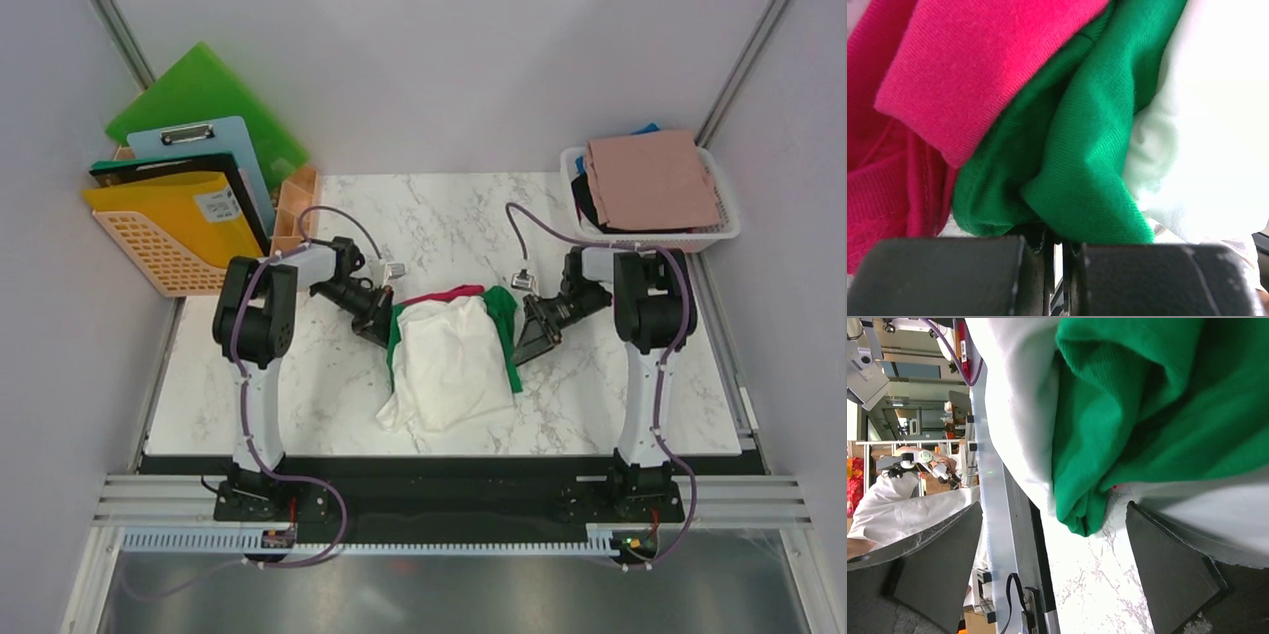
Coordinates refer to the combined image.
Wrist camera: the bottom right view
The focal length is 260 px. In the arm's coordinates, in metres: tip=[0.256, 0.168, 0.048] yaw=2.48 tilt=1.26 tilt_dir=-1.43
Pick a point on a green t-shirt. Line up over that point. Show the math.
Green t-shirt: pixel (1137, 403)
Going straight down, the gripper lands at: (1075, 509)
Gap right in the image ~ 0.070 m
Gap up in the image ~ 0.052 m
Image right, in the arm's axes = (cos(yaw), sin(yaw)) = (cos(2.48), sin(2.48)) = (-0.789, 0.614)
Image up, in the arm's axes = (-sin(yaw), cos(yaw)) = (-0.614, -0.789)
Move = gap right * image right + gap up * image up = 0.070 * (-0.789, 0.614) + 0.052 * (-0.614, -0.789) = (-0.087, 0.002) m
Target = tip + move = (0.256, 0.168) + (-0.087, 0.002) = (0.169, 0.170) m
Distance to move = sqrt((-0.087)**2 + 0.002**2) = 0.087 m
Lined up to begin with (within 0.02 m)? 0.087 >= 0.02, so no
